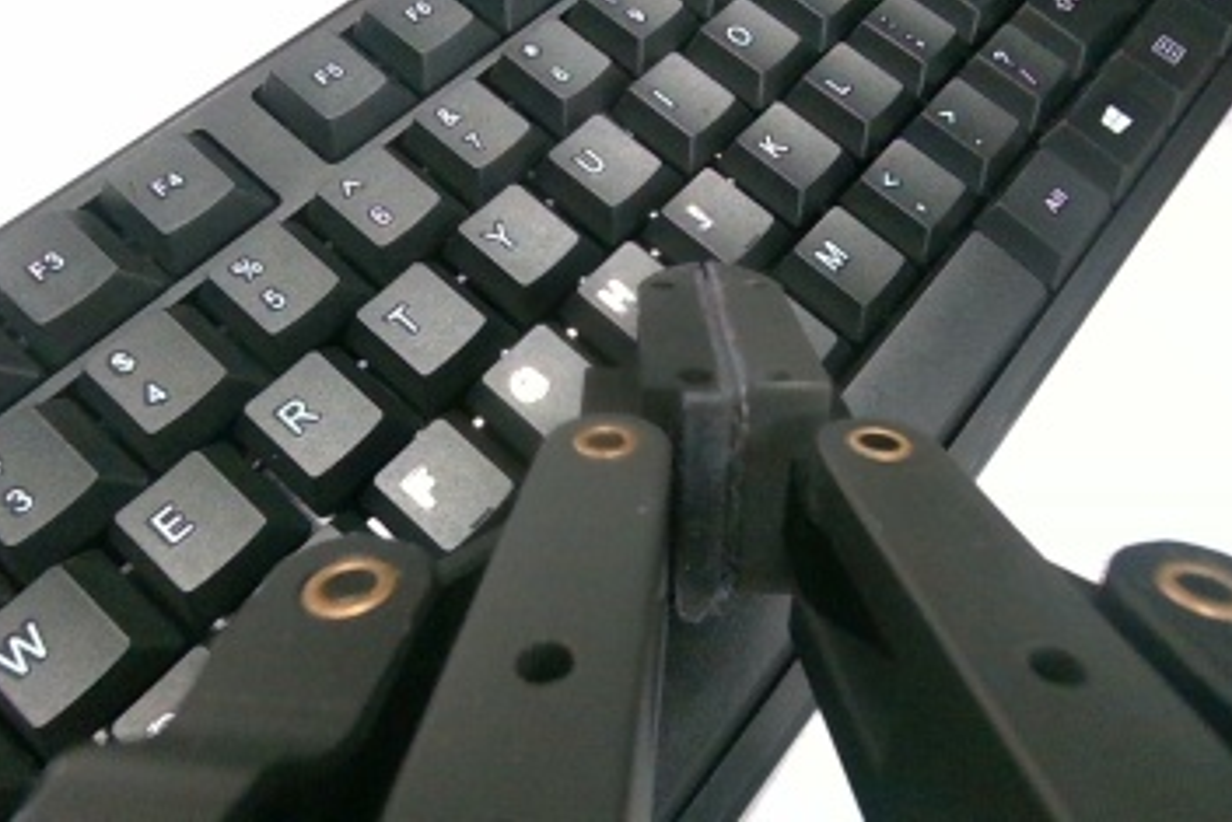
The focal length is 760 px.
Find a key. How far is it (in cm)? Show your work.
Location: (78, 645)
Opposite edges: (21, 592), (121, 709)
Size in the image = √((121 - 21)² + (709 - 592)²) = 154 px
True size ≈ 1.8 cm
Depth = focal length × true size / size in the image = 760 × 1.8 / 154 = 8.9 cm
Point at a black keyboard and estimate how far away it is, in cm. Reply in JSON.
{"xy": [253, 355], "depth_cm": 10.4}
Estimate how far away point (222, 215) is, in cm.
10.8
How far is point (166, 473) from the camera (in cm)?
9.3
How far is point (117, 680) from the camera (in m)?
0.09
